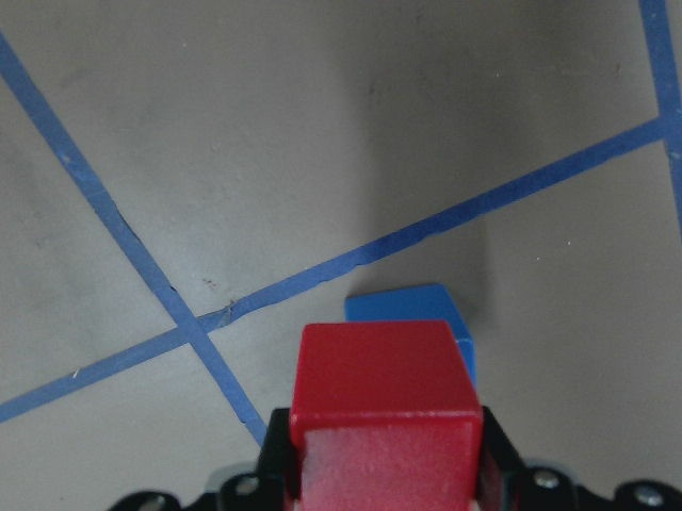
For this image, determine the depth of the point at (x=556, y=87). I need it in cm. 20.4 cm
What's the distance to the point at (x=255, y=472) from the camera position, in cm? 11.7 cm
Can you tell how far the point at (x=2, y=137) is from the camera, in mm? 200 mm
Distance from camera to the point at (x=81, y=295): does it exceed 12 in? nope
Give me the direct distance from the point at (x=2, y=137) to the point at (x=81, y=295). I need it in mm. 75 mm
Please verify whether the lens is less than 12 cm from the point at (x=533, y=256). nope
